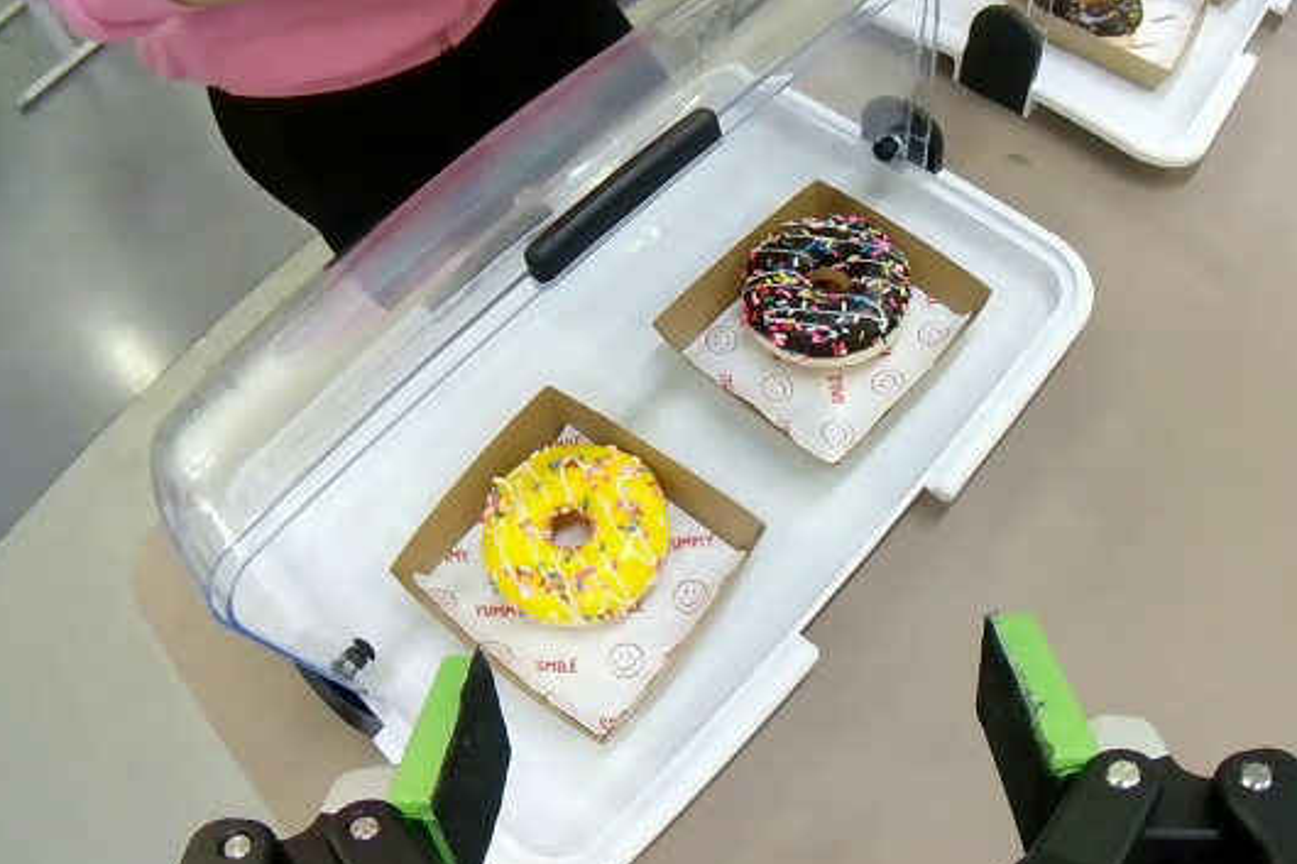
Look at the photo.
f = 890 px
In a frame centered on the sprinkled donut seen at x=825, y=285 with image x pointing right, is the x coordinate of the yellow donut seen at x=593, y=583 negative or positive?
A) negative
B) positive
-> A)
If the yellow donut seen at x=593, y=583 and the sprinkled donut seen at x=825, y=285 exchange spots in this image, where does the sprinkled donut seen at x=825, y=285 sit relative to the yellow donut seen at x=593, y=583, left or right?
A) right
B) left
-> B)
